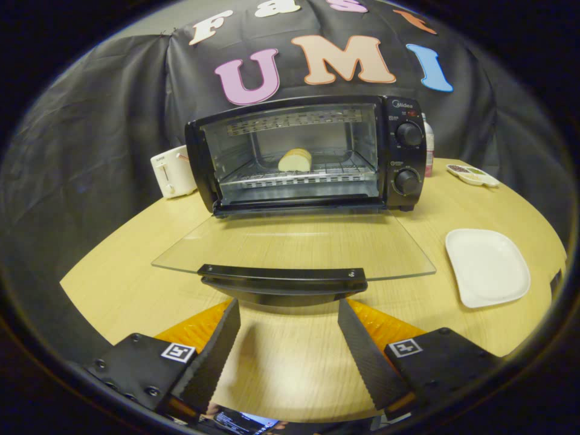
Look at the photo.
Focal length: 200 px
Work out which of the black toaster oven at <306, 154> and the toaster oven door at <294, 244> is closer to the camera.

toaster oven door

Which of these two is further from the camera: the small white toaster at <173, 171>, point <280, 104>?

small white toaster at <173, 171>

Need depth of point <232, 362> from the camera. Answer in meters. Number only.

0.124

Tell me how far into the scene point <197, 183> sits, measured from the camera. Answer in meters. Number only.

0.297

Work out how far point <295, 281> is from the camera's viewpoint. Answer in meters. Number only.

0.142

